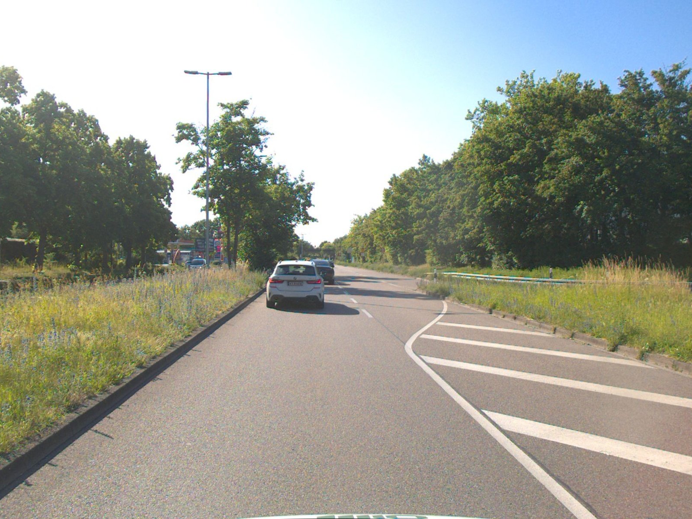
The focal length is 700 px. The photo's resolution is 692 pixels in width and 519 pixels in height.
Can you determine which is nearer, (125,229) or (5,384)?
(5,384)

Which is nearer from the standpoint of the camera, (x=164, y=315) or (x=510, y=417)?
(x=510, y=417)

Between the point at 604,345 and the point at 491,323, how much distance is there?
172 inches

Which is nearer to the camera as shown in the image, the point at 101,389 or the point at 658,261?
the point at 101,389

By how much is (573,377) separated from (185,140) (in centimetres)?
3684

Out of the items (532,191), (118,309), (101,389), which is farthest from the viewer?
(532,191)

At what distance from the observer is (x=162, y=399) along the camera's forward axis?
7.58m

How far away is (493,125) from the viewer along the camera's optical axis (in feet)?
195

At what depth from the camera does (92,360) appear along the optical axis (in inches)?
332

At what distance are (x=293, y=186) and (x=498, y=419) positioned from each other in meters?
63.6

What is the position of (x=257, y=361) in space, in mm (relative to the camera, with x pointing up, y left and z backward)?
(-1458, 1323, -10417)

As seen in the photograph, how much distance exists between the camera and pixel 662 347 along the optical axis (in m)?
11.3

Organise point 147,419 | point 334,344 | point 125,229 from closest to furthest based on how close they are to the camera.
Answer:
1. point 147,419
2. point 334,344
3. point 125,229

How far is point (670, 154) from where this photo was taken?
133 ft

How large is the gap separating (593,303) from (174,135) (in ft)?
100

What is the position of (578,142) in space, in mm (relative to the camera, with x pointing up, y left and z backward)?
(6755, -14027, -42356)

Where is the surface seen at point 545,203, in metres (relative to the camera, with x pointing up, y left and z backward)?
(3.64, -13.57, -47.83)

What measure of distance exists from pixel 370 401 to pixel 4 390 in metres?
3.64

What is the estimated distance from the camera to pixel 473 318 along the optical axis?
1858 cm

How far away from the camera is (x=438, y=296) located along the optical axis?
29.6 meters

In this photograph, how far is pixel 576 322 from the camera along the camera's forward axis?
49.0 feet

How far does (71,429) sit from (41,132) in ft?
197

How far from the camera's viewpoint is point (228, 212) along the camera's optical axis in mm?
42950
